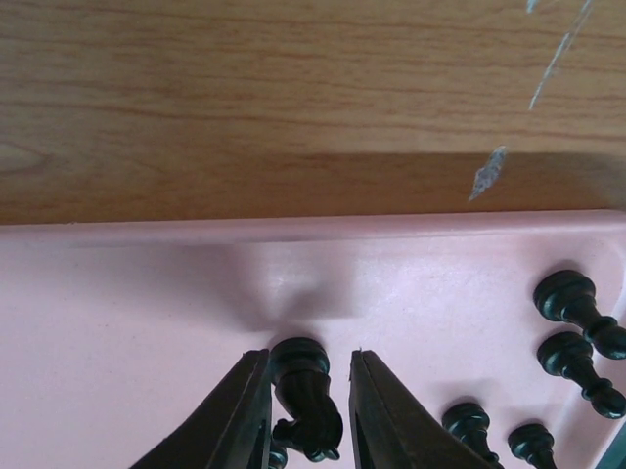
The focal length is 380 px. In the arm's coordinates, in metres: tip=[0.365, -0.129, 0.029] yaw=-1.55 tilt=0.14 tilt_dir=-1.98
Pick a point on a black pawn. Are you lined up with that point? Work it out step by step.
Black pawn: at (563, 297)
Going straight down, the gripper lands at: (312, 374)
Error right in the image: about 0.068 m
Error up in the image: about 0.013 m
Image right, in the arm's axes = (cos(yaw), sin(yaw)) = (cos(-1.55), sin(-1.55)) = (0.021, -1.000)
Image up, in the arm's axes = (-sin(yaw), cos(yaw)) = (1.000, 0.021)
Move = error right * image right + error up * image up = 0.068 * (0.021, -1.000) + 0.013 * (1.000, 0.021) = (0.014, -0.068) m
Goal = tip + move = (0.365, -0.129) + (0.014, -0.068) = (0.379, -0.197) m
Length of the move = sqrt(0.014^2 + (-0.068)^2) = 0.069 m
Lined up (within 0.02 m)? 0.069 >= 0.02, so no
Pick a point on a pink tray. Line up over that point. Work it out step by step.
Pink tray: at (129, 317)
Going straight down, the gripper lands at: (312, 374)
Error right in the image: about -0.046 m
Error up in the image: about 0.011 m
Image right, in the arm's axes = (cos(yaw), sin(yaw)) = (cos(-1.55), sin(-1.55)) = (0.021, -1.000)
Image up, in the arm's axes = (-sin(yaw), cos(yaw)) = (1.000, 0.021)
Move = error right * image right + error up * image up = -0.046 * (0.021, -1.000) + 0.011 * (1.000, 0.021) = (0.010, 0.046) m
Goal = tip + move = (0.365, -0.129) + (0.010, 0.046) = (0.375, -0.083) m
Length of the move = sqrt(0.010^2 + 0.046^2) = 0.047 m
Lined up already (within 0.02 m)? 0.047 >= 0.02, so no
